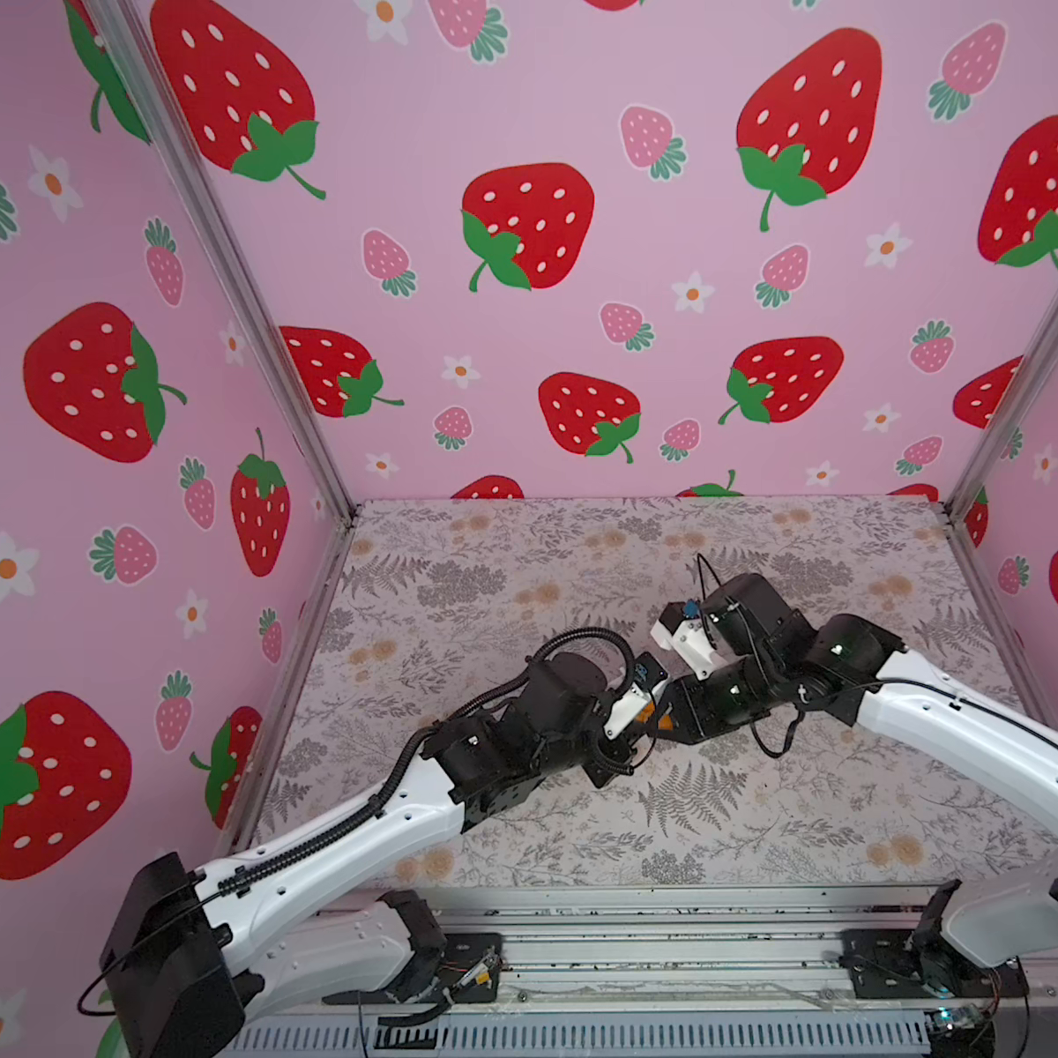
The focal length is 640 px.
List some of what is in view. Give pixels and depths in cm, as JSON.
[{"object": "aluminium base rail frame", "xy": [754, 975], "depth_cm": 75.5}]
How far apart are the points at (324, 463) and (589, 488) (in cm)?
48.1
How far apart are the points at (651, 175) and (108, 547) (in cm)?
78.3
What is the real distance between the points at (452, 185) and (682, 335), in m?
0.383
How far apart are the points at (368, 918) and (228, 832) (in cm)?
41.3
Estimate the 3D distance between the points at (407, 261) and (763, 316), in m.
0.528
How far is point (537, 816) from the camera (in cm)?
87.3
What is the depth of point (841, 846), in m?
0.847
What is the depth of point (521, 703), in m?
0.581
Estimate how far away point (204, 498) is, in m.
0.860
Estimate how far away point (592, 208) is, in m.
0.868
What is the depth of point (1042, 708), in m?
1.024
